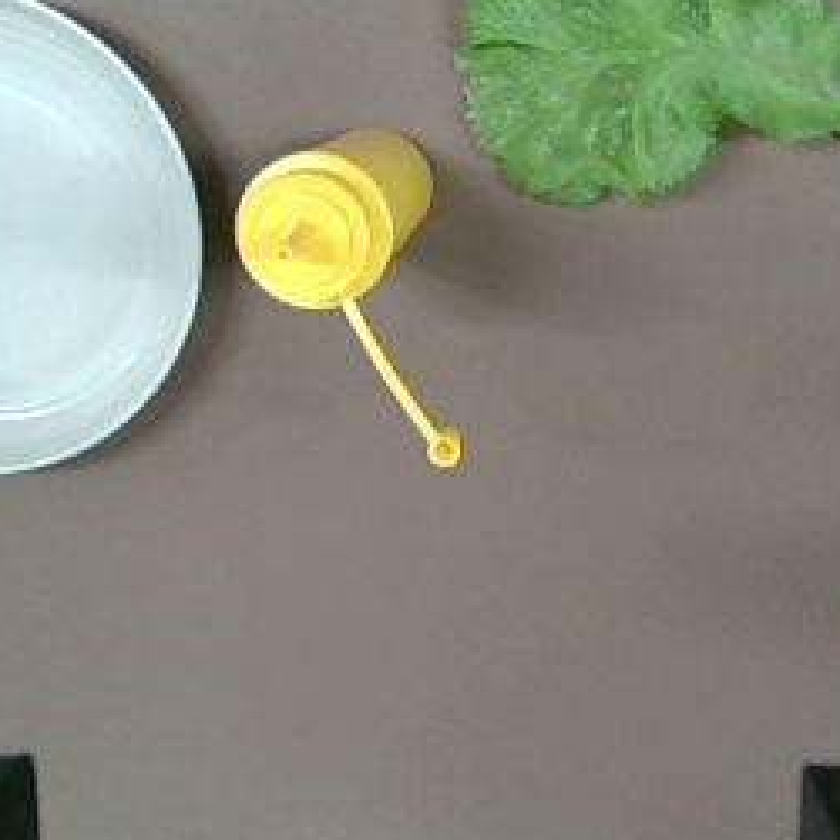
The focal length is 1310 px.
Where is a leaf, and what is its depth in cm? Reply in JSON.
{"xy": [616, 31], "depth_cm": 49.6}
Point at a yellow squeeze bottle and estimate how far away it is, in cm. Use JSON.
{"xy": [330, 213], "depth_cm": 37.7}
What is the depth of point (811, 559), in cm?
55.5
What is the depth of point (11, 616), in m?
0.576
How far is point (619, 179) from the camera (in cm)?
51.0
